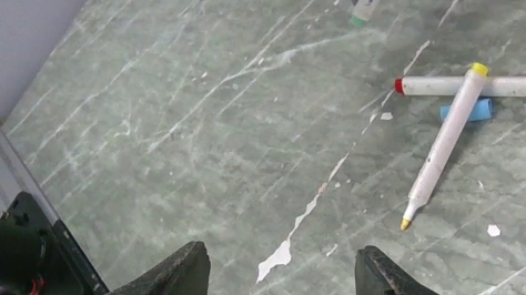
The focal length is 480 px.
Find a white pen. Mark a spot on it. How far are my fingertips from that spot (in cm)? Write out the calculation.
Where the fingertips would meet: at (281, 255), depth ≈ 14.9 cm
White pen: at (476, 75), depth ≈ 29.2 cm
Forward = object depth − fingertip depth = 29.2 − 14.9 = 14.3 cm
Right of the fingertips ≈ 11.3 cm
Down from the fingertips ≈ -9.1 cm
Total distance = √(forward² + right² + down²) = √(14.3² + 11.3² + (-9.1)²) = 20.4 cm
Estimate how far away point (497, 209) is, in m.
0.283
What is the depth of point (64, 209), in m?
0.514
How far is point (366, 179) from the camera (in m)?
0.335
